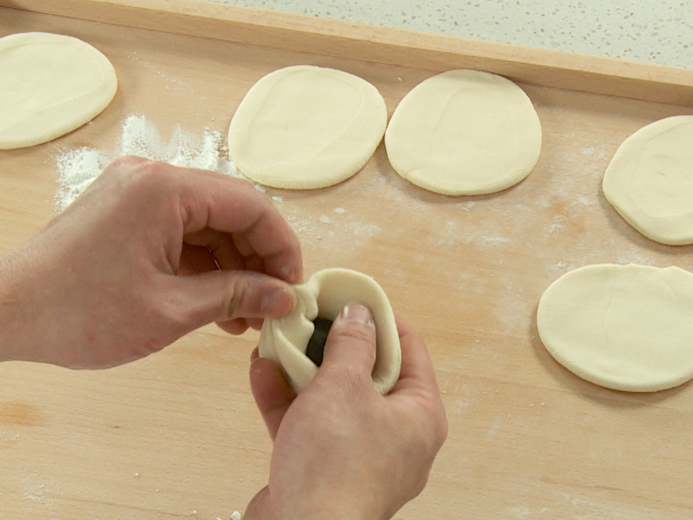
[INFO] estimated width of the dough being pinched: 70 mm
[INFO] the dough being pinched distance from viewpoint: 557 mm
